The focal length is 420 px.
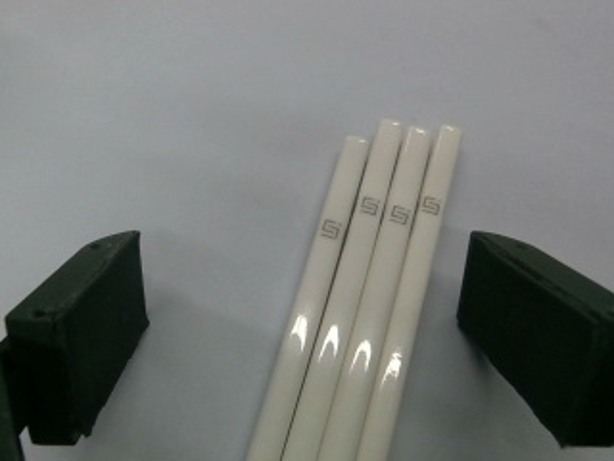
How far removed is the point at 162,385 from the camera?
0.302 ft

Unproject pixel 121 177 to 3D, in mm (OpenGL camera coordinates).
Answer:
(-54, 15, -117)

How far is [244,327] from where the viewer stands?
0.10 meters

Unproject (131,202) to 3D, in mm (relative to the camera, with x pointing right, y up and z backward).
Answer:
(-50, 8, -113)

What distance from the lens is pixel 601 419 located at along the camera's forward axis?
65 millimetres

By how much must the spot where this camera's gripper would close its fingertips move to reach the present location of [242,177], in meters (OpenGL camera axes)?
(-0.017, 0.022, -0.007)

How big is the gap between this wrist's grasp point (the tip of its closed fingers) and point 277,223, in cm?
1.1

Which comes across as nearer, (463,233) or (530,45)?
(463,233)

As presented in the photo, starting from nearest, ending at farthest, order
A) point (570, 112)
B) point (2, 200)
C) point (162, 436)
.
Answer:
point (162, 436) < point (2, 200) < point (570, 112)

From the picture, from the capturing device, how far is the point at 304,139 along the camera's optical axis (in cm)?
12.9

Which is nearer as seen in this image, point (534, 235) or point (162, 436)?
point (162, 436)

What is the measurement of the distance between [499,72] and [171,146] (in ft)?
0.37

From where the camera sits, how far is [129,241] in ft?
0.25

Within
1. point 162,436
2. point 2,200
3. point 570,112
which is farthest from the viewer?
point 570,112

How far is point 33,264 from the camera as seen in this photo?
10.2 cm

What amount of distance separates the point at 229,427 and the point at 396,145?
8.6 centimetres

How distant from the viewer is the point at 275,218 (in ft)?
0.38

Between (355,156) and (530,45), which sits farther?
(530,45)

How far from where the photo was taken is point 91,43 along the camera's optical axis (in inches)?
5.58

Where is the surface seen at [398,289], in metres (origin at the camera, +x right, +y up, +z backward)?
(0.021, -0.014, -0.102)

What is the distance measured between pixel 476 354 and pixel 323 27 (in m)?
0.12

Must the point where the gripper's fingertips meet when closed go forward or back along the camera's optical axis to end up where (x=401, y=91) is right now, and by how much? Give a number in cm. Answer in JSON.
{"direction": "forward", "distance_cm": 2.9}

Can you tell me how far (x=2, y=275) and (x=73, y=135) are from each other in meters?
0.05

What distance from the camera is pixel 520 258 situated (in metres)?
0.08

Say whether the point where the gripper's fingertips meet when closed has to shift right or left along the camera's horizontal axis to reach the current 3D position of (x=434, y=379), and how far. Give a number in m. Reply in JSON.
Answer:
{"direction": "right", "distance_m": 0.031}

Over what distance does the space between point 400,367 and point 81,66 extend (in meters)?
0.14
